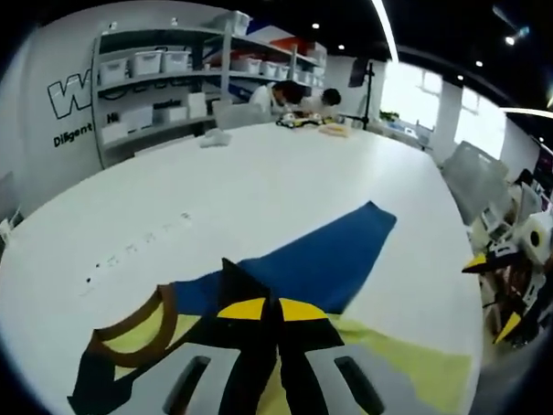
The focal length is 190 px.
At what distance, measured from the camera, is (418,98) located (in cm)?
349.7

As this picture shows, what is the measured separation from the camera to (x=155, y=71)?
3.995 feet

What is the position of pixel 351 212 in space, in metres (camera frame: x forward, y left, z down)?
(0.389, -0.158, 0.010)

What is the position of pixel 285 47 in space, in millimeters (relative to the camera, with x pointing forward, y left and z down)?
(3109, -202, -3438)

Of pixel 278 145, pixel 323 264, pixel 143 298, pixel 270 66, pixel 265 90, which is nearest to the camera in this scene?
pixel 143 298

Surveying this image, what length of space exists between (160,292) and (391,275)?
1.086ft

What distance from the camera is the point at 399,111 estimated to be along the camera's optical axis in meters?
3.941

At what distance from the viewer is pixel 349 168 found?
62.1cm

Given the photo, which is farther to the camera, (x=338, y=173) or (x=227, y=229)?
(x=338, y=173)

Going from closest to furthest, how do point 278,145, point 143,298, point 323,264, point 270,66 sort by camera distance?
1. point 143,298
2. point 323,264
3. point 278,145
4. point 270,66

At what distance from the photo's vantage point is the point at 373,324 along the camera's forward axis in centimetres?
18.7

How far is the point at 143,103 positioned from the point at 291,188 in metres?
2.399

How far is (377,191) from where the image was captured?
0.491 m

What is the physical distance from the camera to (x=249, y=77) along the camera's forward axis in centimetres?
225.1

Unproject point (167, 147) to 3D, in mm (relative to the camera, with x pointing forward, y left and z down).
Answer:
(754, 492, -274)

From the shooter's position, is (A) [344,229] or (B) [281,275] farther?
(A) [344,229]

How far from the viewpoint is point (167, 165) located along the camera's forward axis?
0.569 meters

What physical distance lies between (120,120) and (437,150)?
20.824ft

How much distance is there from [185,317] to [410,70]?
6.124 metres

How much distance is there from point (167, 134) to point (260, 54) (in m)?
2.172

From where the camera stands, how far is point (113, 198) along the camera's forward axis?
15.12 inches

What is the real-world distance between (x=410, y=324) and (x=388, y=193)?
39.3 centimetres

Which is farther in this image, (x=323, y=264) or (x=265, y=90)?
(x=265, y=90)
